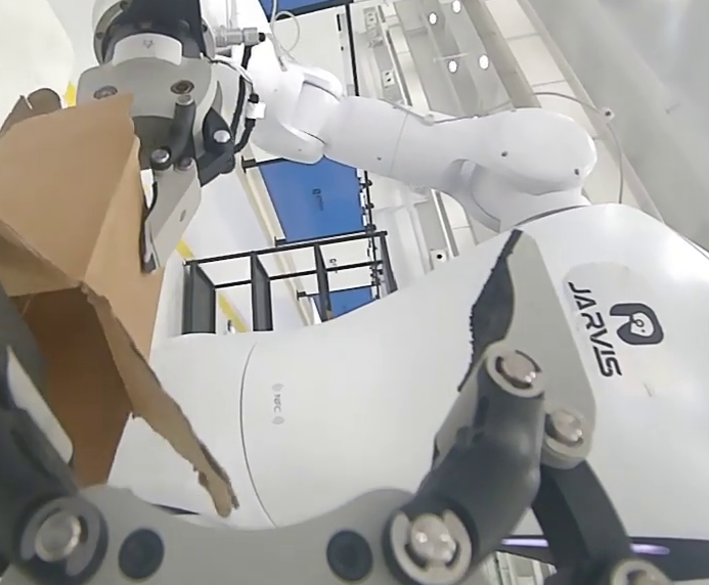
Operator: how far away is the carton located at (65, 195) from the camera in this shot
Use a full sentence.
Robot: The camera sees the carton located at (65, 195) at a depth of 5.7 in.
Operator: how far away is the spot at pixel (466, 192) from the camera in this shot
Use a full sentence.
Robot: The camera sees the spot at pixel (466, 192) at a depth of 24.2 in.
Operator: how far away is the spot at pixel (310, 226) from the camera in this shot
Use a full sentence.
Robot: The camera sees the spot at pixel (310, 226) at a depth of 175.1 in.
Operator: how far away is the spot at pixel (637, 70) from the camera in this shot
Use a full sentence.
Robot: The camera sees the spot at pixel (637, 70) at a depth of 179.4 in.
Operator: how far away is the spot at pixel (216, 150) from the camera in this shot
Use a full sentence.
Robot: The camera sees the spot at pixel (216, 150) at a depth of 8.6 in.
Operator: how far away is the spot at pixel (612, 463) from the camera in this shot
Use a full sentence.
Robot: The camera sees the spot at pixel (612, 463) at a depth of 14.6 in.
